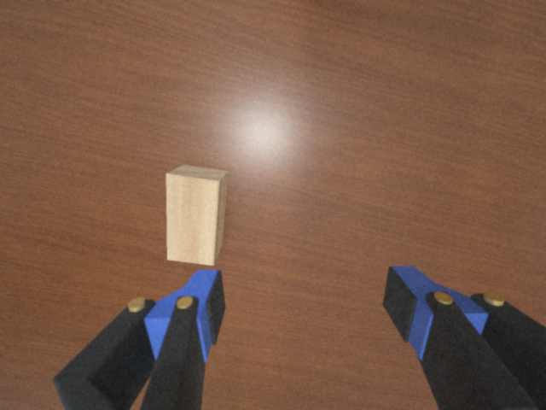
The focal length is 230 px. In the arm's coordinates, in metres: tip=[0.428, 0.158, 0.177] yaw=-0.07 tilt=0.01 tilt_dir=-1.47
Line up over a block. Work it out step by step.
Block: pixel (195, 213)
Where the gripper would land: (291, 214)
Error right in the image ~ -0.058 m
Error up in the image ~ 0.013 m
Image right, in the arm's axes = (cos(yaw), sin(yaw)) = (cos(-0.07), sin(-0.07)) = (0.998, -0.070)
Image up, in the arm's axes = (-sin(yaw), cos(yaw)) = (0.070, 0.998)
Move = error right * image right + error up * image up = -0.058 * (0.998, -0.070) + 0.013 * (0.070, 0.998) = (-0.057, 0.017) m
Goal = tip + move = (0.428, 0.158) + (-0.057, 0.017) = (0.371, 0.175) m
Length of the move = sqrt((-0.057)**2 + 0.017**2) = 0.059 m
Already lined up (within 0.02 m)? 0.059 >= 0.02, so no
